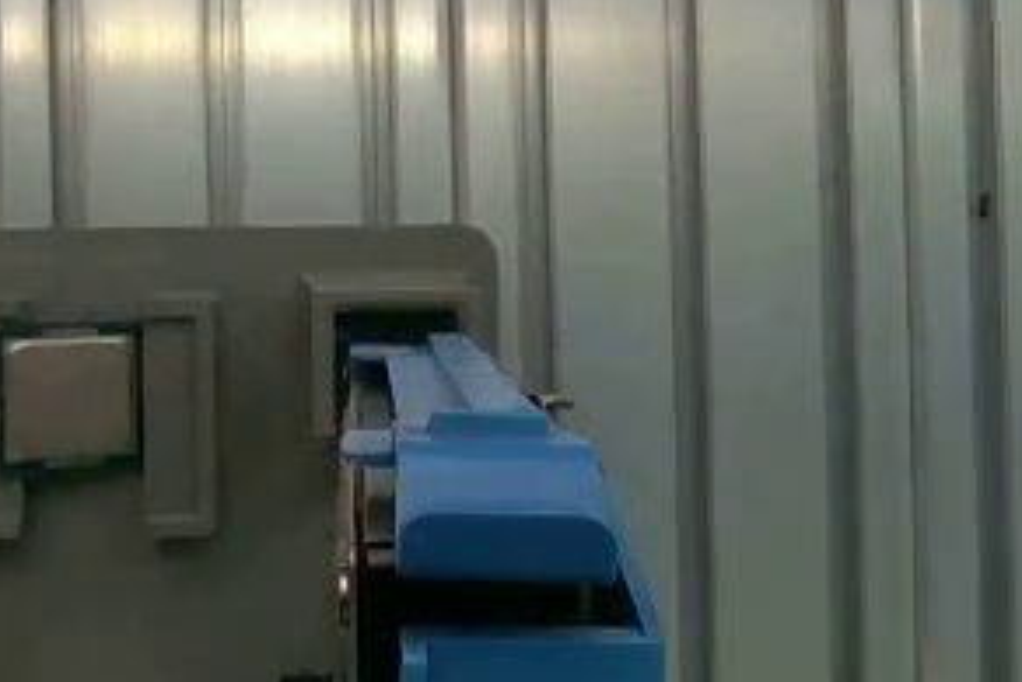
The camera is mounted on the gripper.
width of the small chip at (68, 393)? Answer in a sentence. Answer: Measured across, the small chip at (68, 393) comes to 1.3 inches.
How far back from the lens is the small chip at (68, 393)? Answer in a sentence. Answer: The estimated depth of the small chip at (68, 393) from the camera is 13.4 inches.
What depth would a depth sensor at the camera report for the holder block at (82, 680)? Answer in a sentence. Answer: The camera sees the holder block at (82, 680) at a depth of 13.7 inches.
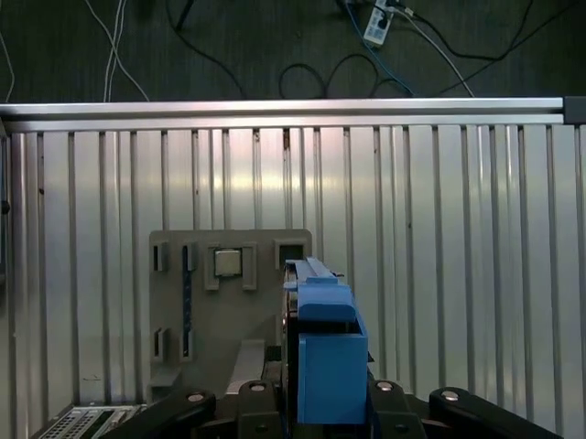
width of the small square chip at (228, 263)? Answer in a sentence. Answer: Measured across, the small square chip at (228, 263) comes to 1.3 inches.
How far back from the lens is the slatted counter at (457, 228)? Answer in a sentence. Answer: The estimated depth of the slatted counter at (457, 228) from the camera is 19.2 inches.
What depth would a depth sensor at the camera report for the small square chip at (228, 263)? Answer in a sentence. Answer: The camera sees the small square chip at (228, 263) at a depth of 18.0 inches.
